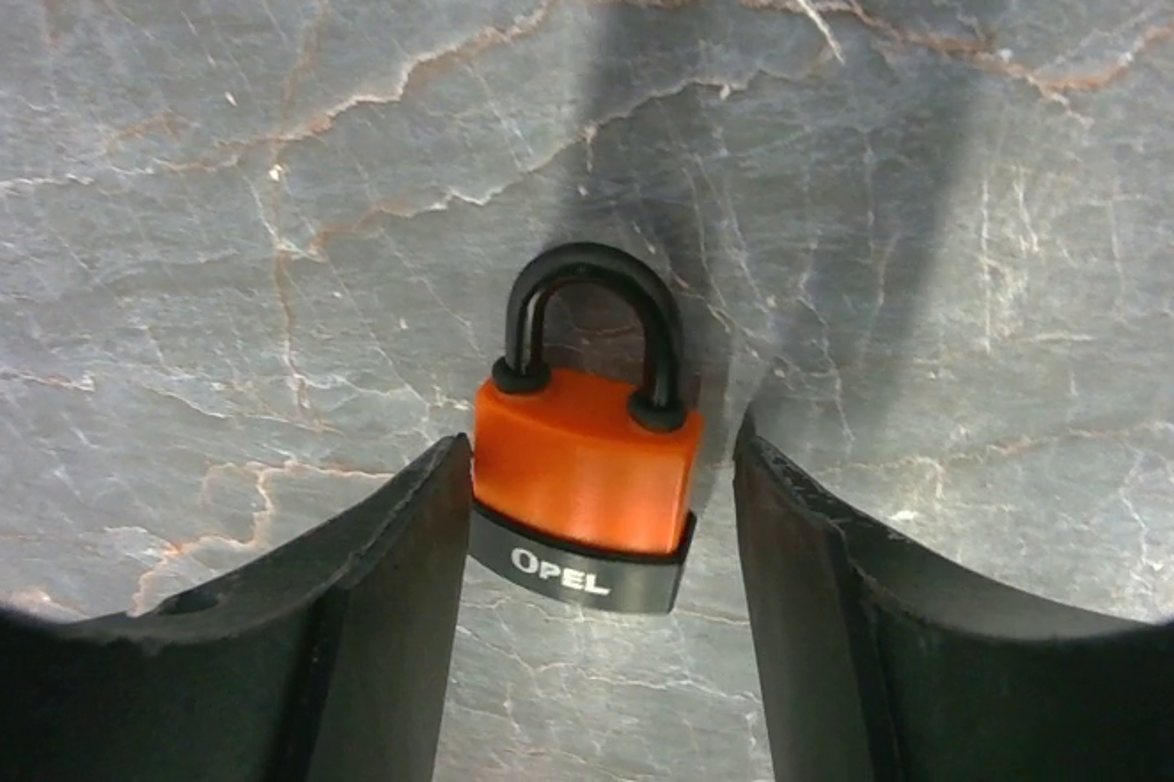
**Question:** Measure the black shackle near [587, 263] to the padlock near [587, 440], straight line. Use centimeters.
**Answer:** 3.1

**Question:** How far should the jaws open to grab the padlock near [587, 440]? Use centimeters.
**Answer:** 4.1

